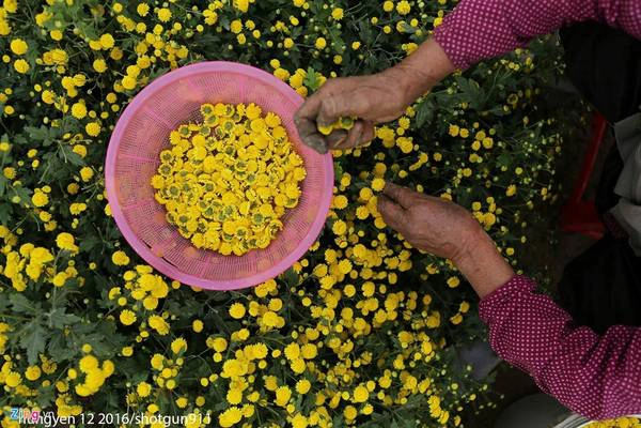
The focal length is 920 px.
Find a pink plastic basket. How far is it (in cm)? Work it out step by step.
Position in the image: (145, 162)
Opposite edges: (154, 80), (263, 279)
Apparent size = √((263 - 154)² + (279 - 80)²) = 227 px
Physical size ≈ 29.0 cm
Depth = focal length × physical size / apparent size = 920 × 29.0 / 227 = 117.5 cm
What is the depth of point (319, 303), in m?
1.222
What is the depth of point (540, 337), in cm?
103.2
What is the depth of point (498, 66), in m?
1.284
